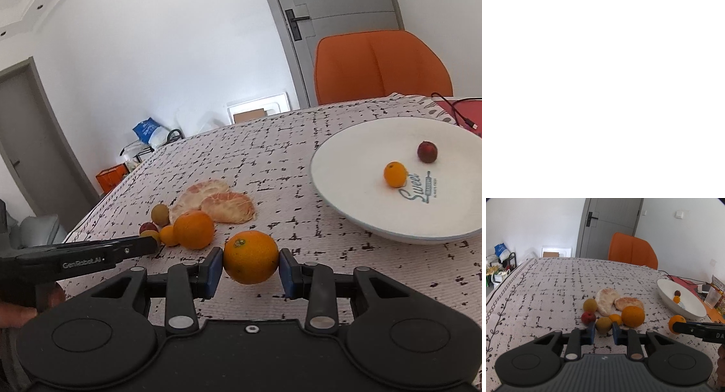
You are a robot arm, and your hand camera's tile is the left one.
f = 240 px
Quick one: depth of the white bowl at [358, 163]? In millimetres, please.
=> 243 millimetres
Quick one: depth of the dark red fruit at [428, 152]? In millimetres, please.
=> 202 millimetres
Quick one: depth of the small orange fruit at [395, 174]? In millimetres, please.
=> 194 millimetres
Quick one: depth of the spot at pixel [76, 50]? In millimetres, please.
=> 1668 millimetres
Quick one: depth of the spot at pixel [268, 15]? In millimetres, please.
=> 1292 millimetres
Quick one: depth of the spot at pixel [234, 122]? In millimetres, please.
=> 1796 millimetres
